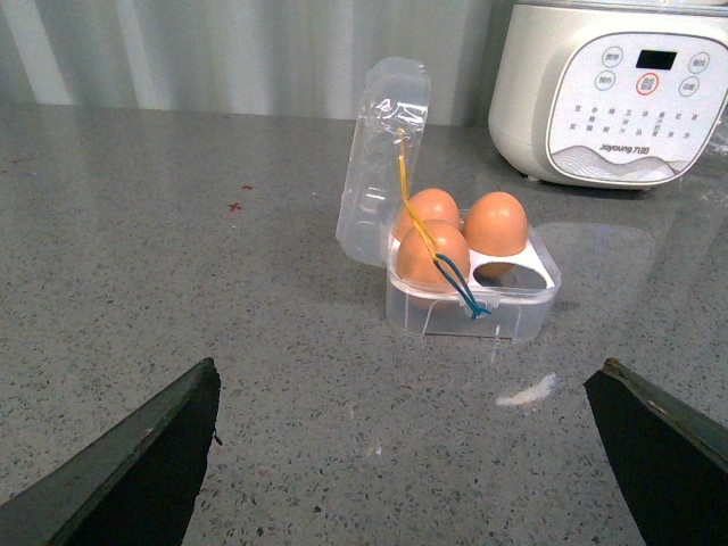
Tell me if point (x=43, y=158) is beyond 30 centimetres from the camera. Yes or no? Yes.
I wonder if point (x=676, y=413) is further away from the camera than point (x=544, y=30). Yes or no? No.
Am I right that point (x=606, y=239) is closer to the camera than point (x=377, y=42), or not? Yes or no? Yes.
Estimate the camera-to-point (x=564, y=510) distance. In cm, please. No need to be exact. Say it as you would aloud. Eighteen centimetres.
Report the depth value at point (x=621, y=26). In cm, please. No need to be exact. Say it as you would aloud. Thirty-eight centimetres.
